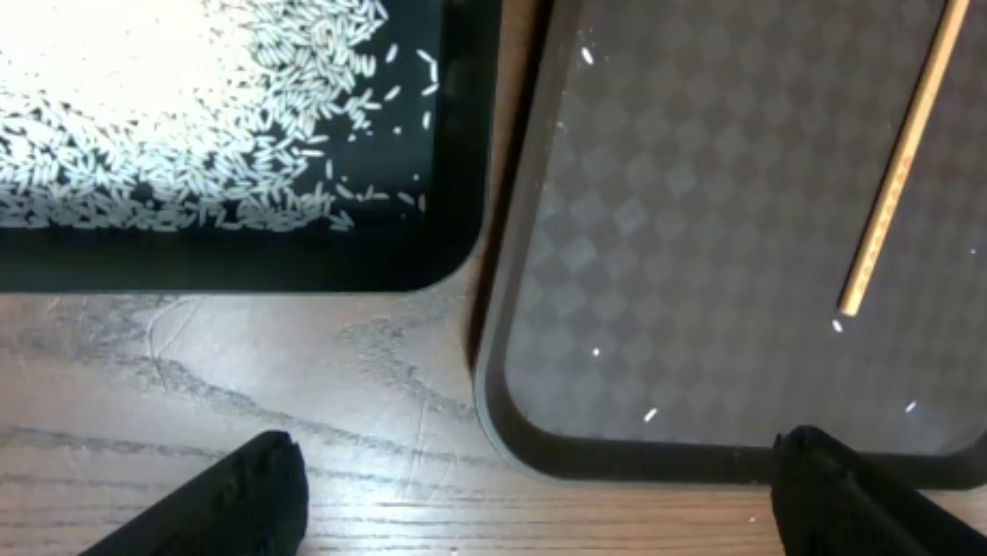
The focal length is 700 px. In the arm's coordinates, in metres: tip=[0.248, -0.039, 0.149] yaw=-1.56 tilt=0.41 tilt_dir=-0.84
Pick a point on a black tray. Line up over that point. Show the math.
Black tray: pixel (406, 247)
Spot straight below the gripper: (394, 246)
Error right in the picture ≈ 0.005 m
Error up in the picture ≈ -0.002 m
Picture right, in the arm's axes = (cos(yaw), sin(yaw)) = (cos(-1.56), sin(-1.56)) = (0.011, -1.000)
Picture up, in the arm's axes = (-sin(yaw), cos(yaw)) = (1.000, 0.011)
Move = error right · picture right + error up · picture up = 0.005 · (0.011, -1.000) + (-0.002) · (1.000, 0.011) = (-0.002, -0.005) m
New position = tip + move = (0.248, -0.039) + (-0.002, -0.005) = (0.246, -0.044) m
Distance to move = √((-0.002)² + (-0.005)²) = 0.005 m
Lined up before the move (within 0.02 m)? 0.005 < 0.02, so yes
